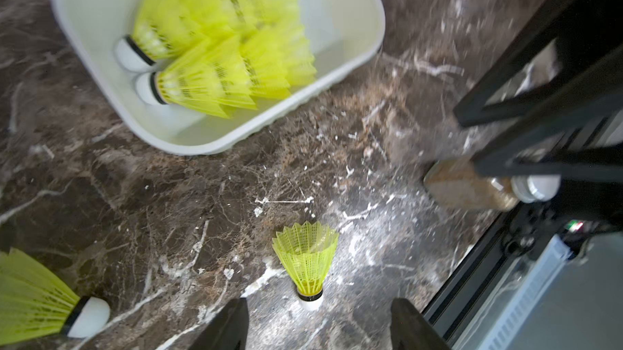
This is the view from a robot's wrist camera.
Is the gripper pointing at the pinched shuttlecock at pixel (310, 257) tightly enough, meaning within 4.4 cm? No.
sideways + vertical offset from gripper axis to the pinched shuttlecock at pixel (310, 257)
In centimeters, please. Left by 0.6 cm and down by 7.0 cm.
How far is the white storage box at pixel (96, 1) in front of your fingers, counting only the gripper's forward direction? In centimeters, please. 15.7 cm.
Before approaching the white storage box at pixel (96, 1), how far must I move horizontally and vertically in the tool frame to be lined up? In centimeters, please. Left by 17.4 cm and up by 12.3 cm.
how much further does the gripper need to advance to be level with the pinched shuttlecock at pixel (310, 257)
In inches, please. 3.8 in.
